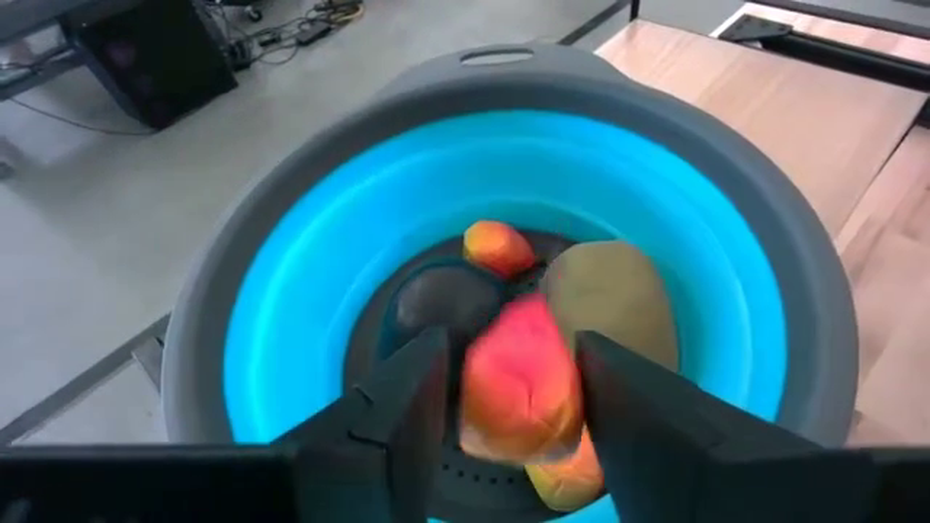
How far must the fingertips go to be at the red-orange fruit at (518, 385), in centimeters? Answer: 1.9 cm, roughly.
